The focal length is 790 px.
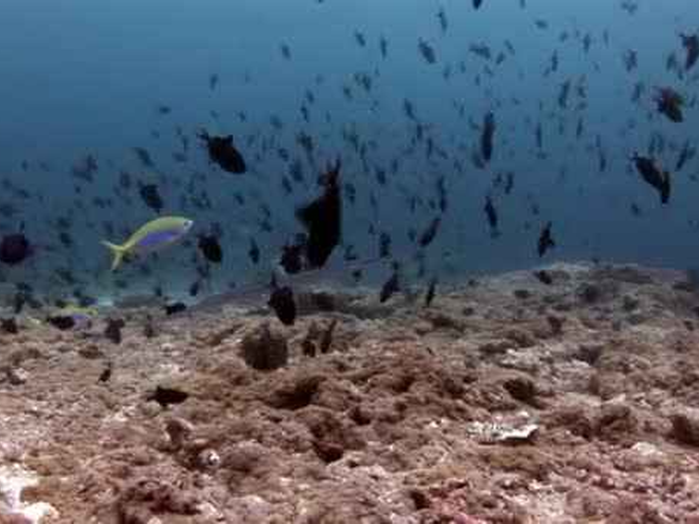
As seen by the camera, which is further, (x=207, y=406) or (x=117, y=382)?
(x=117, y=382)

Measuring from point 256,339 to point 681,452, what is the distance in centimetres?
348

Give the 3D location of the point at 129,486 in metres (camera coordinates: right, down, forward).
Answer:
(-1.13, 1.16, 4.07)

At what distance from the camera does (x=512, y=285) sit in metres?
16.0

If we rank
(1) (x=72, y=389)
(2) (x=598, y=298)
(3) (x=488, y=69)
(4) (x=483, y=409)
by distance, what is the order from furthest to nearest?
(3) (x=488, y=69)
(2) (x=598, y=298)
(1) (x=72, y=389)
(4) (x=483, y=409)

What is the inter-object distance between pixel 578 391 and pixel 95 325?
7.88 metres

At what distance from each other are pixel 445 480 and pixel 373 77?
624 inches

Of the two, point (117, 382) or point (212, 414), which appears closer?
point (212, 414)

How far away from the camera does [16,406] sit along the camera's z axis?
20.2 feet

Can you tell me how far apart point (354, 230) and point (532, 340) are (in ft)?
140

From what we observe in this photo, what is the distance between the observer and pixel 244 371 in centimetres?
631

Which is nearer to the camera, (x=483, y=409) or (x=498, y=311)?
(x=483, y=409)

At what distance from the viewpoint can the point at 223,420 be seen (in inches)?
211

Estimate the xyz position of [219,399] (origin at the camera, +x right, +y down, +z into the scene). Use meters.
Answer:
(-0.96, 1.02, 5.86)

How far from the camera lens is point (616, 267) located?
16606 mm

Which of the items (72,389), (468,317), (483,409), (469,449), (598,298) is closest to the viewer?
(469,449)

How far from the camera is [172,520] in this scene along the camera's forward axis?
3.89m

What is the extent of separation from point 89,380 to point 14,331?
3.03m

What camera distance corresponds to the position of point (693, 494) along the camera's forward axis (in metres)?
4.49

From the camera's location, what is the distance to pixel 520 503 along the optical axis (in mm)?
4347

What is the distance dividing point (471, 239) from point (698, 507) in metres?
57.1

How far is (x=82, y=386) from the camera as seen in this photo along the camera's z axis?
23.1 feet

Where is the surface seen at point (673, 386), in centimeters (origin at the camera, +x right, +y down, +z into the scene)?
(281, 108, 689)
